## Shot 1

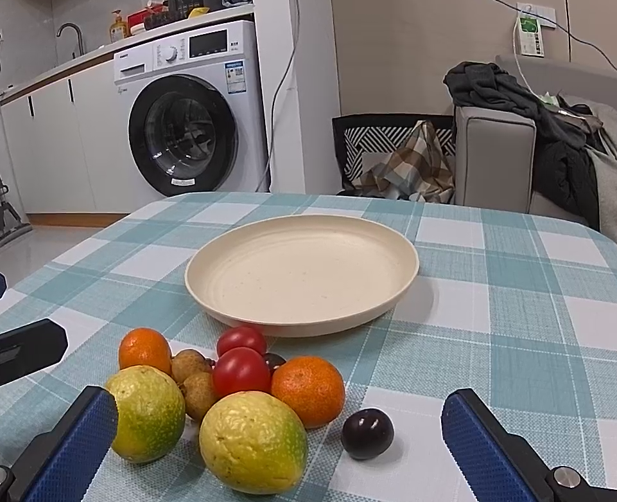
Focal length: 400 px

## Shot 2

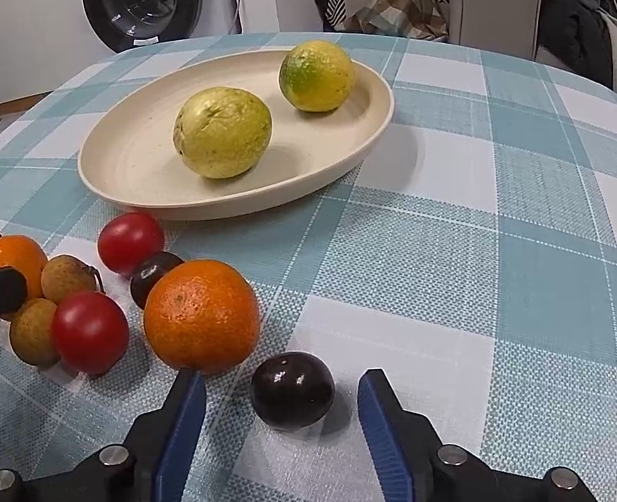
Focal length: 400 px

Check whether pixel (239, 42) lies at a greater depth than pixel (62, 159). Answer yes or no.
Yes.
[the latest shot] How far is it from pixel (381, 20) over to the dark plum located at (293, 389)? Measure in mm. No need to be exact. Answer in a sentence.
distance from pixel (381, 20) to the dark plum located at (293, 389) is roughly 1438 millimetres
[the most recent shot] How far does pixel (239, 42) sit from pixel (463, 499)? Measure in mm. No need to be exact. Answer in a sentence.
The distance separating pixel (463, 499) and pixel (239, 42) is roughly 466 millimetres.
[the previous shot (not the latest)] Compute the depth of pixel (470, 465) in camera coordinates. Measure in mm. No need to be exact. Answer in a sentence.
The image puts pixel (470, 465) at a depth of 85 millimetres.
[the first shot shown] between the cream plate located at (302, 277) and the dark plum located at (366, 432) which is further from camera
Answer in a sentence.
Comparing how far the cream plate located at (302, 277) and the dark plum located at (366, 432) are from the camera, the farther is the cream plate.
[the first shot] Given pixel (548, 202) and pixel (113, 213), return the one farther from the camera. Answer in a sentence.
Of pixel (548, 202) and pixel (113, 213), the camera is farther from pixel (113, 213).
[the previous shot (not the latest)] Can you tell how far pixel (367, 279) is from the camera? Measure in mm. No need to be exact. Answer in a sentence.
The z-distance from the camera to pixel (367, 279) is 340 millimetres.
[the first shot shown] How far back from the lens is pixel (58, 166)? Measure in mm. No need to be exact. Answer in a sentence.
Pixel (58, 166) is at a depth of 1787 millimetres.
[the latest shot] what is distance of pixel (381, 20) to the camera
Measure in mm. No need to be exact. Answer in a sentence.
Seen from the camera, pixel (381, 20) lies at a depth of 1223 millimetres.
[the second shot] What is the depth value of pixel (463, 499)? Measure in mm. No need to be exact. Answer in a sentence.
Pixel (463, 499) has a depth from the camera of 63 millimetres.
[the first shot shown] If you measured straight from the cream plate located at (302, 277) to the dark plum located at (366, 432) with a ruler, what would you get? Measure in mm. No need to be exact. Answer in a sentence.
A string stretched from the cream plate located at (302, 277) to the dark plum located at (366, 432) would measure 190 millimetres.
